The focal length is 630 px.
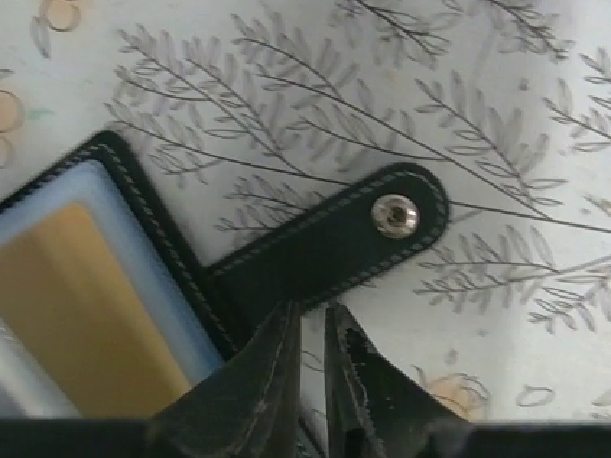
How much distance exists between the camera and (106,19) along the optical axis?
14.9 centimetres

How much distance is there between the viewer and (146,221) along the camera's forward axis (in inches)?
6.04

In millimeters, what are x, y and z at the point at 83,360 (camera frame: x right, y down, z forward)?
(-56, 33, 157)

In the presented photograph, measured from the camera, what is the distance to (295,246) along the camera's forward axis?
0.491ft

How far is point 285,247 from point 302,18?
0.174ft

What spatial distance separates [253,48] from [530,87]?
0.207ft

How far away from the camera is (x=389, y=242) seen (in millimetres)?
145

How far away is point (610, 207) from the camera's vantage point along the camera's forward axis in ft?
0.456

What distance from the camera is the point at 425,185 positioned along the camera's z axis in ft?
0.463

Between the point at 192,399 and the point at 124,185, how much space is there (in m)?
0.078

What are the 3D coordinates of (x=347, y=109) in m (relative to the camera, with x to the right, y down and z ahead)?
(0.010, -0.027, 0.144)

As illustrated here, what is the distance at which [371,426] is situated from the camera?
7.6cm

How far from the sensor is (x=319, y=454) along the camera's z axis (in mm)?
159

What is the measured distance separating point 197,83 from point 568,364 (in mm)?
110

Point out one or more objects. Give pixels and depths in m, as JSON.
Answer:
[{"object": "floral counter", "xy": [564, 62], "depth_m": 0.136}, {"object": "orange-tan card", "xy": [80, 308], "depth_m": 0.155}]

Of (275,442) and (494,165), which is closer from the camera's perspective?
(275,442)
